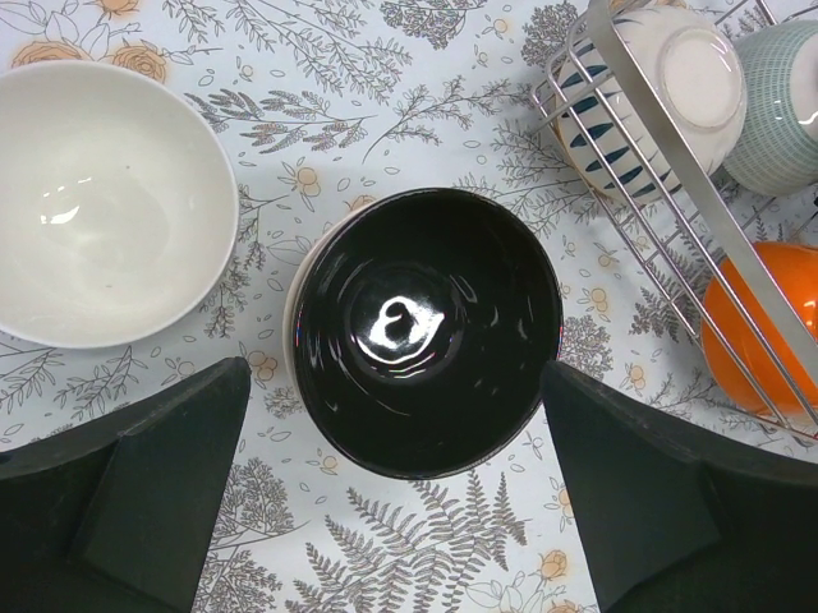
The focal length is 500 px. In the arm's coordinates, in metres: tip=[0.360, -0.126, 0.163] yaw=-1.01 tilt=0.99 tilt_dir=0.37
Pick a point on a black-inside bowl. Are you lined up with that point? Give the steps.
Black-inside bowl: at (428, 330)
Where the gripper would land if it went straight down: (351, 366)
Offset right in the image ≈ 0.039 m
Offset up in the image ≈ 0.017 m
Image right, in the arm's axes = (cos(yaw), sin(yaw)) = (cos(-1.01), sin(-1.01)) = (0.532, -0.847)
Image up, in the arm's axes = (-sin(yaw), cos(yaw)) = (0.847, 0.532)
Move = offset right · image right + offset up · image up = 0.039 · (0.532, -0.847) + 0.017 · (0.847, 0.532) = (0.035, -0.024) m
New position = tip + move = (0.360, -0.126) + (0.035, -0.024) = (0.395, -0.150) m
Length of the move = √(0.035² + (-0.024)²) = 0.042 m
Lined up (within 0.02 m)? 0.042 ≥ 0.02, so no
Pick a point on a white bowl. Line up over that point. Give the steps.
White bowl: at (96, 204)
Where the gripper would land if it went straight down: (351, 366)
Offset right in the image ≈ -0.119 m
Offset up in the image ≈ 0.077 m
Image right, in the arm's axes = (cos(yaw), sin(yaw)) = (cos(-1.01), sin(-1.01)) = (0.532, -0.847)
Image up, in the arm's axes = (-sin(yaw), cos(yaw)) = (0.847, 0.532)
Move = offset right · image right + offset up · image up = -0.119 · (0.532, -0.847) + 0.077 · (0.847, 0.532) = (0.002, 0.142) m
New position = tip + move = (0.360, -0.126) + (0.002, 0.142) = (0.362, 0.016) m
Length of the move = √(0.002² + 0.142²) = 0.142 m
Already lined up (within 0.02 m)? 0.142 ≥ 0.02, so no
